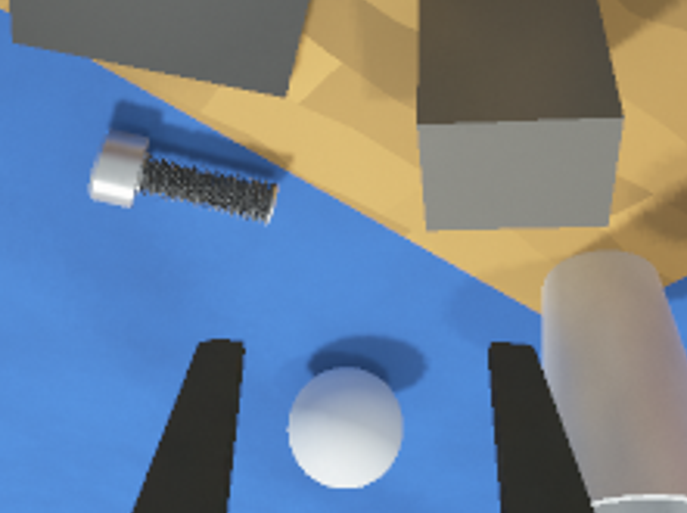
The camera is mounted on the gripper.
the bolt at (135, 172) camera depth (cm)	28.9
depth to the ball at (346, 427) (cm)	38.8
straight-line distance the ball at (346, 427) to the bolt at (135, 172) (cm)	15.6
